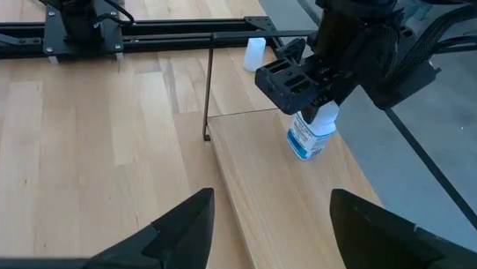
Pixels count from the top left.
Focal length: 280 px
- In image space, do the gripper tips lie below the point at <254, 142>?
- Yes.
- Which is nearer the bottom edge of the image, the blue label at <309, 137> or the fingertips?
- The fingertips are closer to the bottom edge than the blue label at <309, 137>.
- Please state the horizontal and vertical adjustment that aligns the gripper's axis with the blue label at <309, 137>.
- Move 0.077 metres to the right and 0.050 metres down.
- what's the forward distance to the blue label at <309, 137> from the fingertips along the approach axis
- Roughly 0.261 metres ahead of the tips.
